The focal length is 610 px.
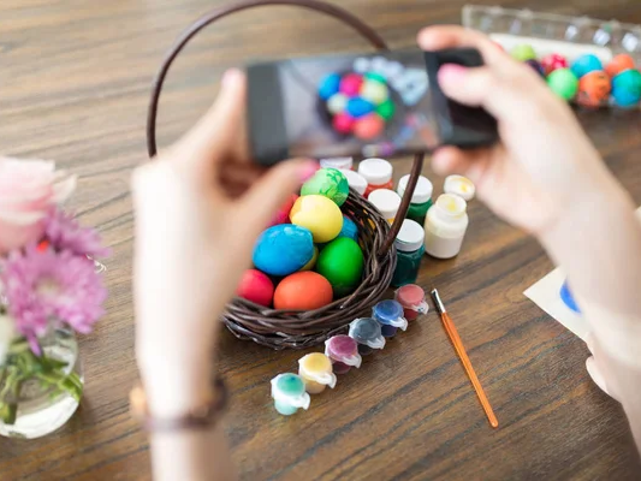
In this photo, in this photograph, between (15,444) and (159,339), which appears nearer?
(159,339)

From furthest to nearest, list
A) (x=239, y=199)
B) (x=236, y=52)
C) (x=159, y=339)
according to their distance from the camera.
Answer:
(x=236, y=52) → (x=239, y=199) → (x=159, y=339)

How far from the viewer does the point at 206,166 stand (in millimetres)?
469

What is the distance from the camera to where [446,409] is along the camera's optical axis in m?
0.68

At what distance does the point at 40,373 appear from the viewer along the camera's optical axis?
54cm

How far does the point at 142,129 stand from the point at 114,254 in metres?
0.27

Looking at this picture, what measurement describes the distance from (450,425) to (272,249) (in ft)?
0.93

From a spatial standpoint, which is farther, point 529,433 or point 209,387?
point 529,433

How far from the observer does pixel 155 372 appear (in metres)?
0.44

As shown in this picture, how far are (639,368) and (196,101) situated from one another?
0.81 metres

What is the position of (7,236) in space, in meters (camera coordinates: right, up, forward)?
(-0.26, 0.00, 0.51)

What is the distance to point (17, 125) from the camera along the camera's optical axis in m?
0.96

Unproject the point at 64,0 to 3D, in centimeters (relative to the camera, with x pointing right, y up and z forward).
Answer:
(-53, 50, 127)

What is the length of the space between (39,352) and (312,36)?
0.91 meters

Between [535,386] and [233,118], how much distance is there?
0.47 m

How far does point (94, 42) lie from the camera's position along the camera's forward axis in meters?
1.16

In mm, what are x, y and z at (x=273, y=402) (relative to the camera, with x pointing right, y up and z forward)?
(-52, -179, 674)

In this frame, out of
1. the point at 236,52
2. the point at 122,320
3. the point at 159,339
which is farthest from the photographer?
the point at 236,52

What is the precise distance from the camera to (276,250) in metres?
0.72

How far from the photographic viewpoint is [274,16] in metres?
1.27

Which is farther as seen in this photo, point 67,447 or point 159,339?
point 67,447

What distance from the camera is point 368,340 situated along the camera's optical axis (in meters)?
0.71

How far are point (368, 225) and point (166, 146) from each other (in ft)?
1.24
